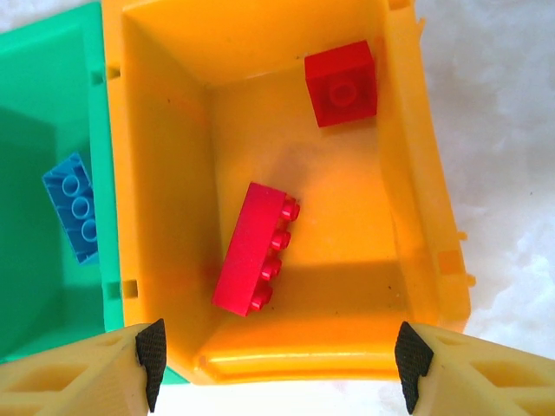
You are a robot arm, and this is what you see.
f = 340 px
(1) Moving 20 cm along the pointing direction, do the gripper's fingertips overshoot the long red brick at column 252, row 251? True or false?
Solution: True.
(2) Which way, left or right, should the blue brick at column 74, row 207 be dragged across the image to reach the long red brick at column 252, row 251?
Solution: Right.
(3) To put the square red brick at column 342, row 84 where the long red brick at column 252, row 251 is, should it go right or left in the photo?
Solution: Left.
(4) If the robot picked up the long red brick at column 252, row 251, which way would it have to carry it in the image to reach the square red brick at column 342, row 84, down or up?
Solution: Up.
